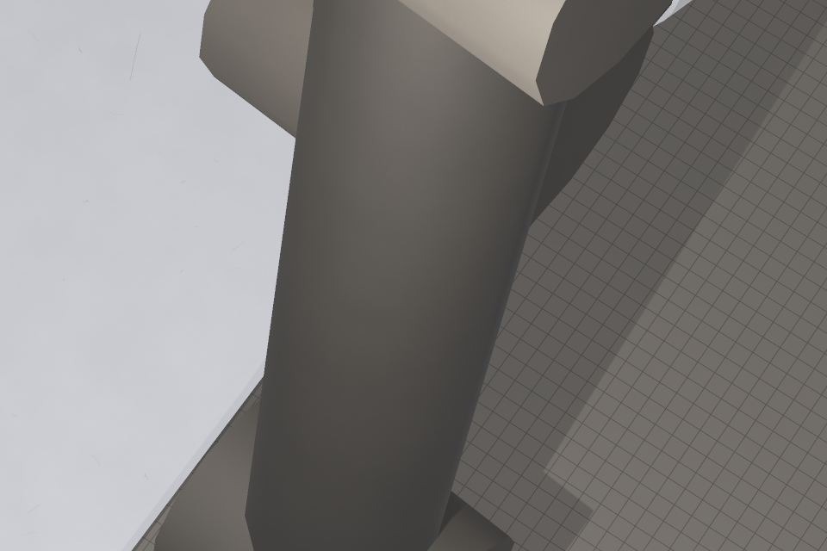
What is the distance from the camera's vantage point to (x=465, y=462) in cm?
110.1

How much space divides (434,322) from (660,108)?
48.4cm

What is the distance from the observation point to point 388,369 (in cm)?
72.8

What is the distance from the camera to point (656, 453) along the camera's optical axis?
1103mm

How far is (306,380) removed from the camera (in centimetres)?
75.5

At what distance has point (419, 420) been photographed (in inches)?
29.88

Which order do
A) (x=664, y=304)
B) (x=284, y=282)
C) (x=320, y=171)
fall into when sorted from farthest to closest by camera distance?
(x=664, y=304) > (x=284, y=282) > (x=320, y=171)

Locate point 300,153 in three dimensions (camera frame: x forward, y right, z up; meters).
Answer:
(0.678, -0.031, 0.033)

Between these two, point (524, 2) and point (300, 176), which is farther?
point (300, 176)

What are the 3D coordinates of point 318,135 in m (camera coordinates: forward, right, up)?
(0.653, -0.025, 0.036)

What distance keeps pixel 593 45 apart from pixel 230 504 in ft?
1.186

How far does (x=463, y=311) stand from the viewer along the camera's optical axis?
70.7 centimetres

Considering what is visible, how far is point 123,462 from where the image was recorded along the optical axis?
2.038m

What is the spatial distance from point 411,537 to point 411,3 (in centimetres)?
31.4

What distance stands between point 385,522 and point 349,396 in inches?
3.43

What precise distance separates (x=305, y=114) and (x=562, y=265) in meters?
0.487

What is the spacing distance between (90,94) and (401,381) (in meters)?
1.470

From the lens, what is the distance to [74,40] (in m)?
2.187

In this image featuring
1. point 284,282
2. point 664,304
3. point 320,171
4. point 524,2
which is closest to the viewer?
point 524,2

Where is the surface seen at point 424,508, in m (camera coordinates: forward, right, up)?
(0.828, 0.004, -0.077)

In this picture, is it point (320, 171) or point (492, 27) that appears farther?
point (320, 171)

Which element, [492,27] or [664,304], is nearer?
[492,27]

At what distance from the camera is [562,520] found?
1.091m
